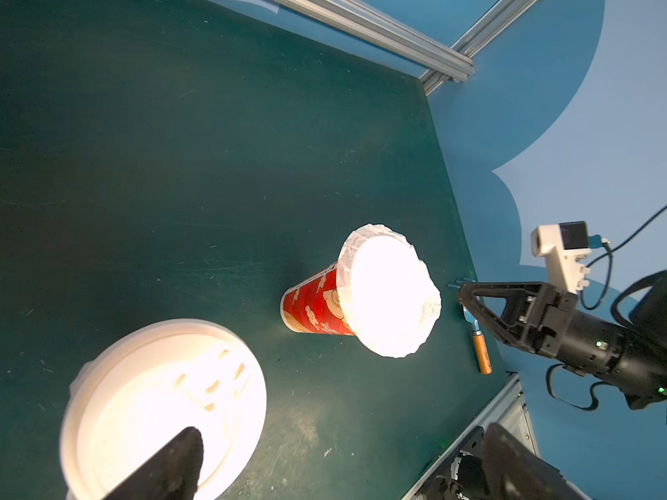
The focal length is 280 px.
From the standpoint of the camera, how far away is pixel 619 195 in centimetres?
47.3

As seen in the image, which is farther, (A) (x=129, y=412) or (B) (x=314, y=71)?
(B) (x=314, y=71)

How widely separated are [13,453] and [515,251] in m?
0.767

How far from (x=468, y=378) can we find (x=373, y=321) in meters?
0.453

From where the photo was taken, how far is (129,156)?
30.5 cm

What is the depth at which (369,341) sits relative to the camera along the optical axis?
0.704 feet

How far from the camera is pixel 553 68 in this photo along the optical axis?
20.57 inches

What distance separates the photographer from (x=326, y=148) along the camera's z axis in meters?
0.463

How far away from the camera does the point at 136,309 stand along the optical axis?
27.6 cm

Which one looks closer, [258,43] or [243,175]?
[243,175]

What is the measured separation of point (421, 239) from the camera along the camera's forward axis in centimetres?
55.7

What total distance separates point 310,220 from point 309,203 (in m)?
0.024

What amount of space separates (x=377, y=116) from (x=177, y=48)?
1.104 ft

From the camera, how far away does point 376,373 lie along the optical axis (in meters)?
0.422

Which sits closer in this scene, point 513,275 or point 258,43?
point 258,43

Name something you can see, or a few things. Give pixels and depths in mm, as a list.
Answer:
- white lid (164,402): 132 mm

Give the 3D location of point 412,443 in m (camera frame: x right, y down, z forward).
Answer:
(0.130, 0.295, 0.433)

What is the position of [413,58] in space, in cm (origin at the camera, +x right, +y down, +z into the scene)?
(15.4, -34.1, 55.7)
